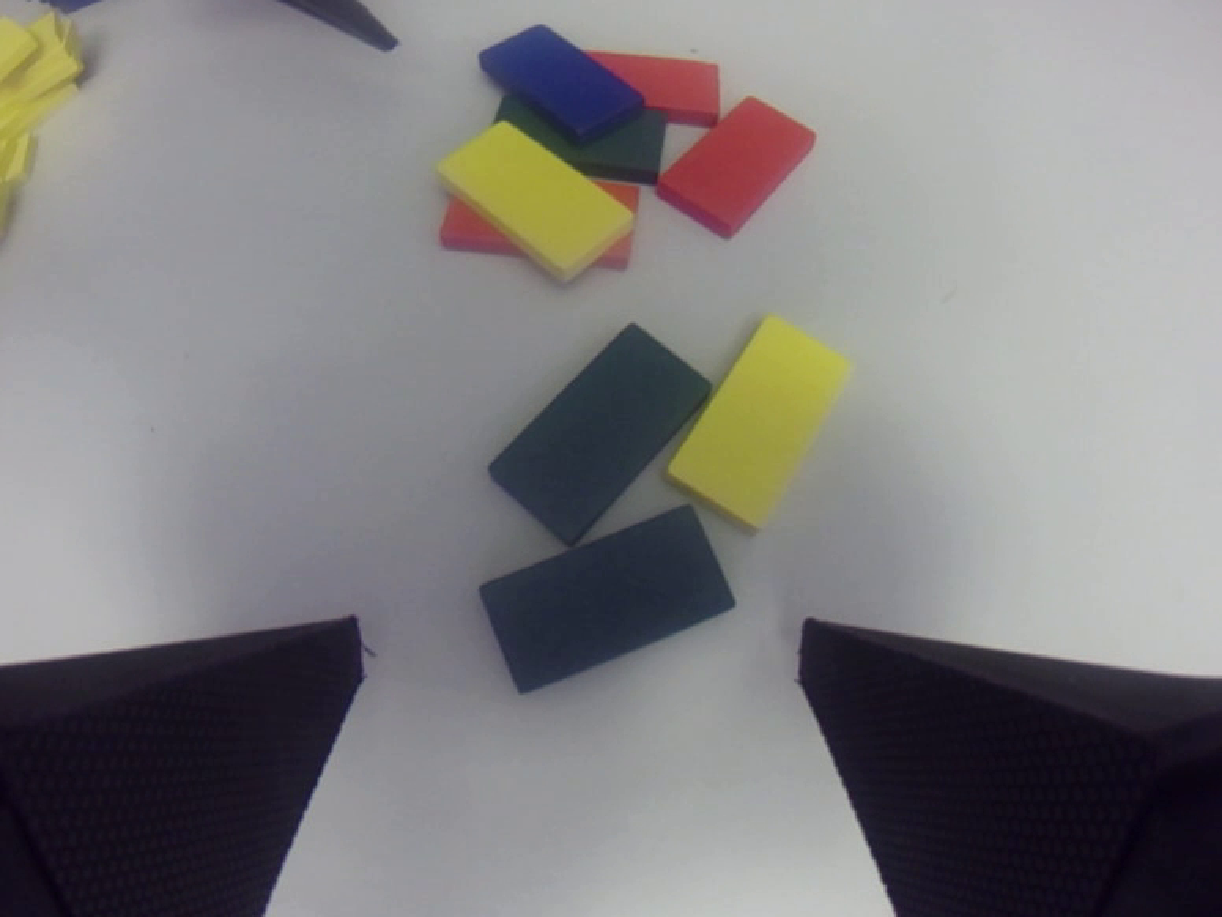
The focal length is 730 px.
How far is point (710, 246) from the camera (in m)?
0.16
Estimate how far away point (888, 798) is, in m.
0.08
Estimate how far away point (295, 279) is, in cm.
15.4
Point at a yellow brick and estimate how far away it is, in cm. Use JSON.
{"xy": [759, 418], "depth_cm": 13.7}
